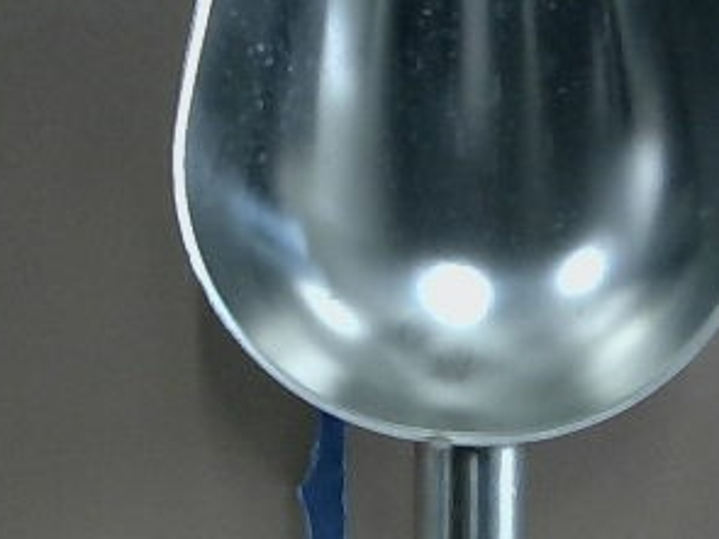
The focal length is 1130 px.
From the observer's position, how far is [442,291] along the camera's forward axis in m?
0.212

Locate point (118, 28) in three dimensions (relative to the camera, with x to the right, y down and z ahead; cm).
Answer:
(-4.9, -4.9, 23.2)

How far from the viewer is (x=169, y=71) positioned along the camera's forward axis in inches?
9.10

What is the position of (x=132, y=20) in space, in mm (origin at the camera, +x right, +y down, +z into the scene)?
(-46, -51, 231)

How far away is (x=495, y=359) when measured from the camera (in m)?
0.209

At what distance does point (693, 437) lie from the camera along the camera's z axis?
224 mm

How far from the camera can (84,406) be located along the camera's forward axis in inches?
9.35

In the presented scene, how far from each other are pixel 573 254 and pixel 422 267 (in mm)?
29

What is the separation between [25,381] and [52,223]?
0.109 feet

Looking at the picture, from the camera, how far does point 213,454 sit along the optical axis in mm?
235

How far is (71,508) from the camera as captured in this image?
0.785ft

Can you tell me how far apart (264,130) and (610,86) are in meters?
0.067

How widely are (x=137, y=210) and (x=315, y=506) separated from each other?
0.070 metres

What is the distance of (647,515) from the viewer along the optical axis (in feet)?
0.742

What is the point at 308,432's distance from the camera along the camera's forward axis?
0.233m

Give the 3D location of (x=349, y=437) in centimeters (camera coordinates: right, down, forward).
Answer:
(-0.2, 3.4, 23.2)
